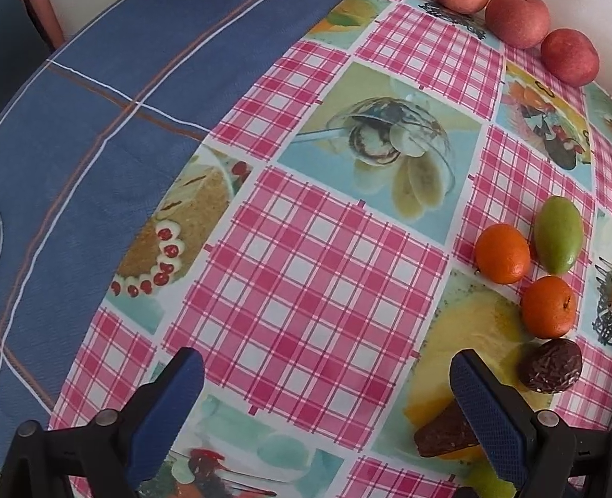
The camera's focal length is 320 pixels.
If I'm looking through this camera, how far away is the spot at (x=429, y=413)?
15.0 cm or so.
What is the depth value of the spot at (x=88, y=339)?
The camera is 15.4 cm from the spot at (x=88, y=339).
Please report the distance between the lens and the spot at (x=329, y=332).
Its depth is about 16.2 cm.
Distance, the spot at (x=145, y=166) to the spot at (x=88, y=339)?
Somewhere around 11.6 cm.
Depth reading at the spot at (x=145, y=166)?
It's 18.9 cm away.
